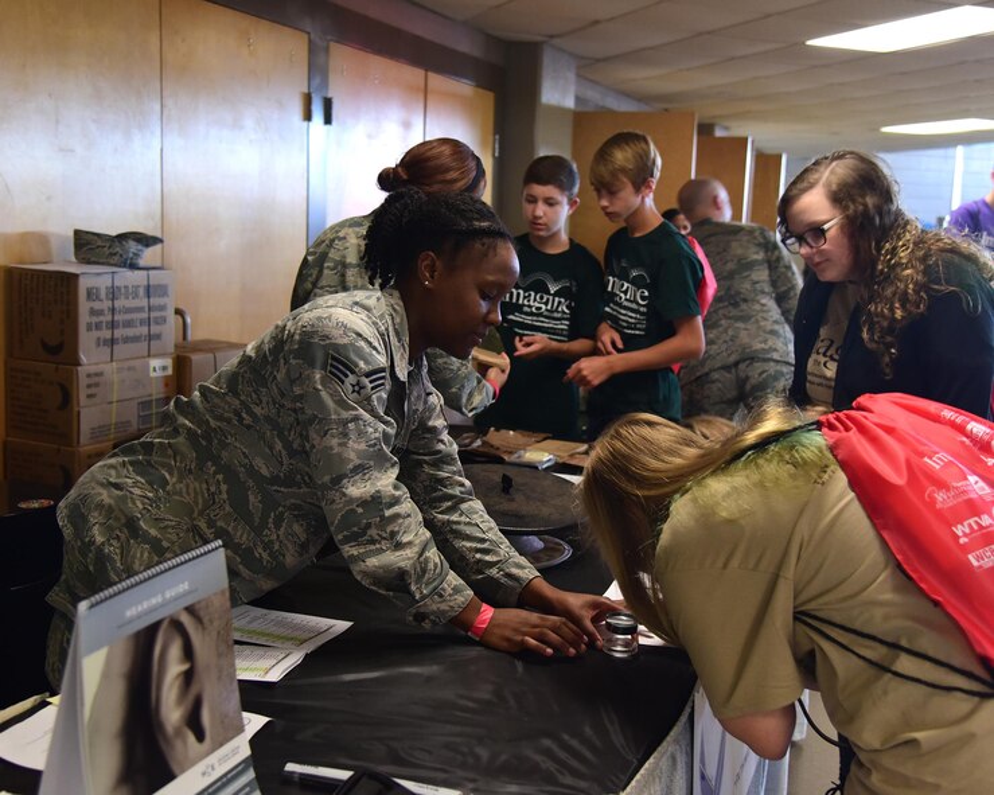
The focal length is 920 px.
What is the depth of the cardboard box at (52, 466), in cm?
242.6
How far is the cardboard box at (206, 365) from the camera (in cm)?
273.8
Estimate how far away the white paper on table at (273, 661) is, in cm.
114.4
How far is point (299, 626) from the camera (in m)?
1.266
